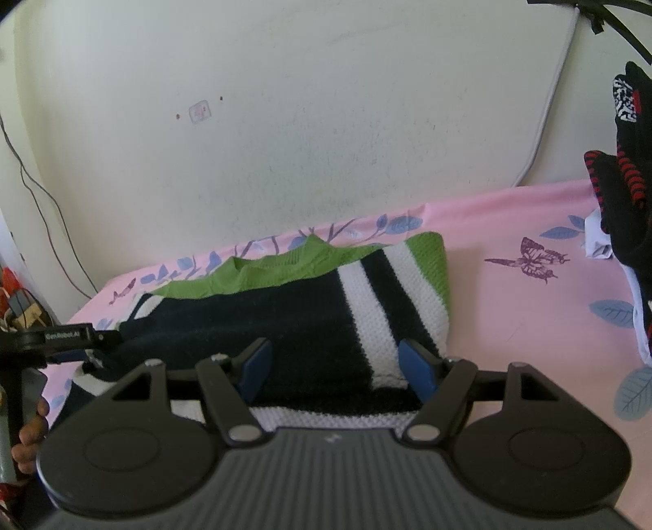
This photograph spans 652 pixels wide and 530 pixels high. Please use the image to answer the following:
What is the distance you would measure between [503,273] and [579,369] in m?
0.102

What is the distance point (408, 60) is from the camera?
0.249m

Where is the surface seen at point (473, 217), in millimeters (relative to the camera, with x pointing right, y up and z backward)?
(146, 62, -295)

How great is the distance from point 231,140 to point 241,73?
87 mm

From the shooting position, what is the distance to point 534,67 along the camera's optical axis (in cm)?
20.5

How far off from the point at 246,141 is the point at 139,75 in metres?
0.212

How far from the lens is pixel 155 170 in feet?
1.248

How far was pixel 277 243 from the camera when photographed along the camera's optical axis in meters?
0.389

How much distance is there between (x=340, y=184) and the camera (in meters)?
0.350

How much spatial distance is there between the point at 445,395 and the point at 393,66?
12.27 inches

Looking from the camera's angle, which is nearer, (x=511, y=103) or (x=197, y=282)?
(x=511, y=103)

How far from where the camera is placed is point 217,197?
15.38 inches

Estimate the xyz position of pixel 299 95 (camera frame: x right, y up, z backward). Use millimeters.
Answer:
(-40, 202, -295)

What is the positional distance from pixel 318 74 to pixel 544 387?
1.103 feet

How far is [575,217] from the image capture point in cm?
23.1

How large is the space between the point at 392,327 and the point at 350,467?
0.136 meters

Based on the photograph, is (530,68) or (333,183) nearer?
(530,68)

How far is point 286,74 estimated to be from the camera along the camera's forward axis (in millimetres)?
283

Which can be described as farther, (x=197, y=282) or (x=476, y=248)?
(x=197, y=282)

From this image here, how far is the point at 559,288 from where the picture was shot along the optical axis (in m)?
0.173

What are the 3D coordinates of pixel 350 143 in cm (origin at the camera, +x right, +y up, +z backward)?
(1.7, 14.9, -31.8)
